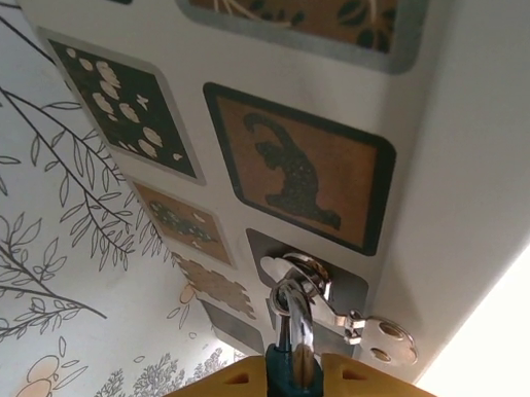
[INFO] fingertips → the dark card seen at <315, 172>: 5.3 centimetres
